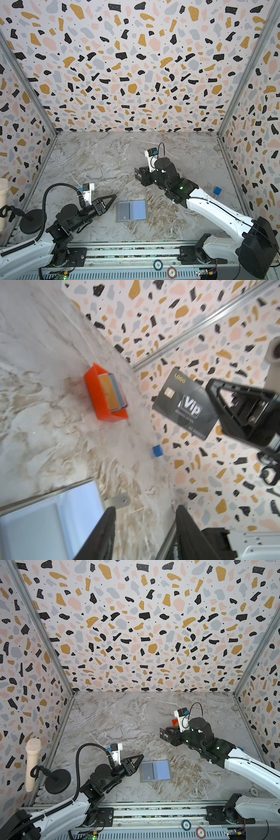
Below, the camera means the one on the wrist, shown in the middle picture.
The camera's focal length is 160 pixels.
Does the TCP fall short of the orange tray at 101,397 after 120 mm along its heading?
yes
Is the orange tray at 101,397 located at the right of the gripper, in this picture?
no
